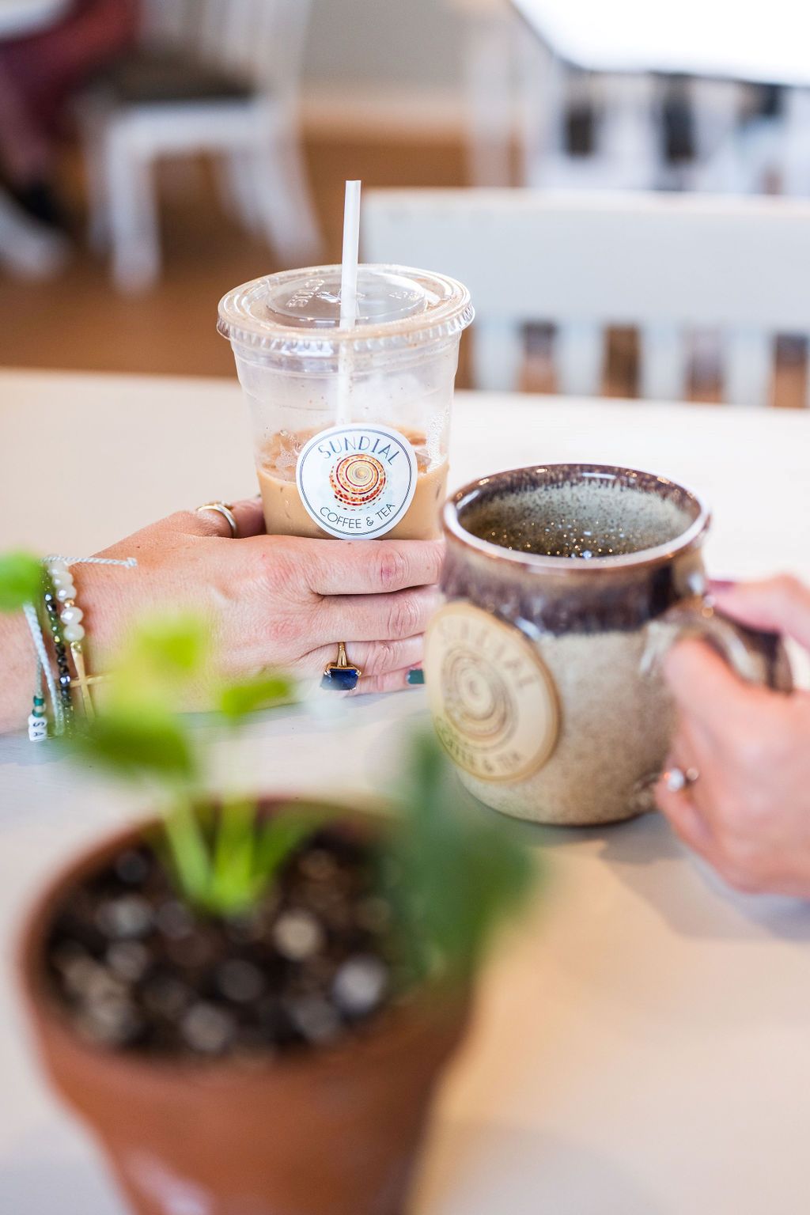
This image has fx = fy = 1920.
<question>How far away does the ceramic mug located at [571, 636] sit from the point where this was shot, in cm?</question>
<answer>I'd estimate 61.6 centimetres.</answer>
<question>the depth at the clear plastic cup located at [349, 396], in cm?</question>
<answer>Approximately 75.4 centimetres.</answer>
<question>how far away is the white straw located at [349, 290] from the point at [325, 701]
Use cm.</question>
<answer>Roughly 16.0 centimetres in a straight line.</answer>
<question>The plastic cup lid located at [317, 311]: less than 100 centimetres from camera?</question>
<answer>Yep.</answer>
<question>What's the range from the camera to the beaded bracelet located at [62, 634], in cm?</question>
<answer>Maybe 72.8 centimetres.</answer>
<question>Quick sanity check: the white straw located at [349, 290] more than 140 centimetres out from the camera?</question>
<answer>Nope.</answer>
